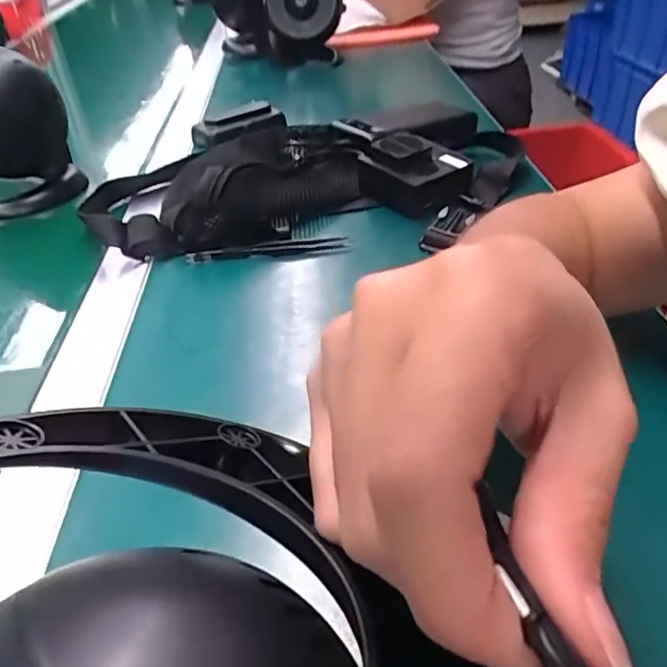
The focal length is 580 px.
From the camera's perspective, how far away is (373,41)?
1.087 m

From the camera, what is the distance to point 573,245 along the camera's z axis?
0.300 metres

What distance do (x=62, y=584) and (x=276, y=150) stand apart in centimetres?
49.1

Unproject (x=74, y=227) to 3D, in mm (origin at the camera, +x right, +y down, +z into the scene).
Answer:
(-256, -105, 570)

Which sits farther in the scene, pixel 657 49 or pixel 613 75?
pixel 613 75

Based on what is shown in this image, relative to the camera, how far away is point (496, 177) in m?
0.509

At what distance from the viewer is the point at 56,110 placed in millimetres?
526

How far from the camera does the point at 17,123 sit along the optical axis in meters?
0.536

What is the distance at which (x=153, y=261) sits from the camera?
453mm

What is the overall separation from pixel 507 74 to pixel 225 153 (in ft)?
3.059

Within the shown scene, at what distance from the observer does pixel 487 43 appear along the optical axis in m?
1.180

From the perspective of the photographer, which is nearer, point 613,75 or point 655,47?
point 655,47

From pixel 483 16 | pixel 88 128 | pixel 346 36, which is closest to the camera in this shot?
pixel 346 36

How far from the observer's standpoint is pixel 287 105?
0.924 metres

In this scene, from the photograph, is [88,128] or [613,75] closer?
[88,128]

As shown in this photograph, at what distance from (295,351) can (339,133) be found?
0.288 metres

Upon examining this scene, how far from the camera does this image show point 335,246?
0.457 metres

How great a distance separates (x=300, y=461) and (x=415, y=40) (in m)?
1.190

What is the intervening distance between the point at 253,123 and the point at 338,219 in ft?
0.731

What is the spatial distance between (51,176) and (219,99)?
0.307 m

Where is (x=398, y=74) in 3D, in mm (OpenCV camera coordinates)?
(126, -500, 1114)

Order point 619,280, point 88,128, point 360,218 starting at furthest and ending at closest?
point 88,128
point 360,218
point 619,280

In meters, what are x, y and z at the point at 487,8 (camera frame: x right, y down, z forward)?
(0.304, -0.641, 1.137)
